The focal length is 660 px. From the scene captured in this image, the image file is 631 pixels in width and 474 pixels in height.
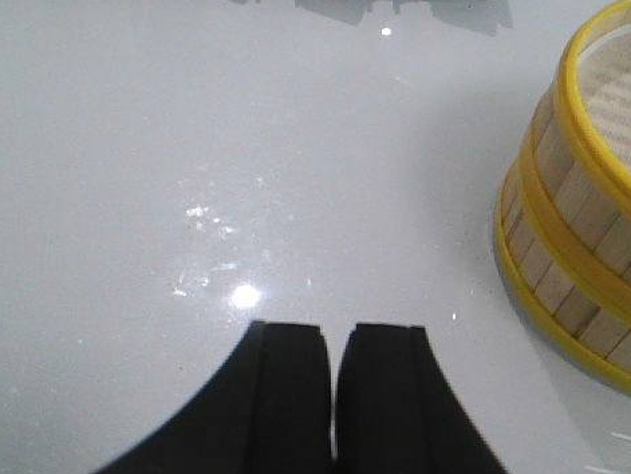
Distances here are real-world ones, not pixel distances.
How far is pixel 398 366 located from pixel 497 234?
34.2cm

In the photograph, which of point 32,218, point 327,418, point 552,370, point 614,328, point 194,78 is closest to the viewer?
point 327,418

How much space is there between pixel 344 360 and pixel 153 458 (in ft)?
0.147

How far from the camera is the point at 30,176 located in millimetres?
445

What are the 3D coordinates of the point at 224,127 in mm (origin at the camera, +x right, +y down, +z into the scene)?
(-67, -80, 482)

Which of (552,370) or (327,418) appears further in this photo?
(552,370)

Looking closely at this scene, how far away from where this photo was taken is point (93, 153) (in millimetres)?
460

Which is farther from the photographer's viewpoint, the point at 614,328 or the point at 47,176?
the point at 47,176

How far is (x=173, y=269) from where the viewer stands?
409 millimetres

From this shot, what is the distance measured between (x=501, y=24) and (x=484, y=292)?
0.283 metres

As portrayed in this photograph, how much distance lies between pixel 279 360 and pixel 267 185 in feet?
1.165

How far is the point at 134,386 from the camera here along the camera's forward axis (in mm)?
365

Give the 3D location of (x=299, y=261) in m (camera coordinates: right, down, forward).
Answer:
(-0.010, 0.016, 0.418)

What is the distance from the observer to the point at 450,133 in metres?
0.494

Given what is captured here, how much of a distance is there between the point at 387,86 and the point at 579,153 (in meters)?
0.226

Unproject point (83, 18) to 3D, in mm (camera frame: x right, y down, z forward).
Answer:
(-190, -180, 545)

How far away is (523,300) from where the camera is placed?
1.320 ft

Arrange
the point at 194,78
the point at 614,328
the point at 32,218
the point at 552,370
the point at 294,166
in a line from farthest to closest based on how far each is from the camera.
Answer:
1. the point at 194,78
2. the point at 294,166
3. the point at 32,218
4. the point at 552,370
5. the point at 614,328

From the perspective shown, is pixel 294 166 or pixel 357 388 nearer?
pixel 357 388

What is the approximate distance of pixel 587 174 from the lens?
1.049 ft

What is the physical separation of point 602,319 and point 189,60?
35.7 cm

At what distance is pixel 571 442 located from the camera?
36.0 cm

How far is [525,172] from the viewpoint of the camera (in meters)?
0.387
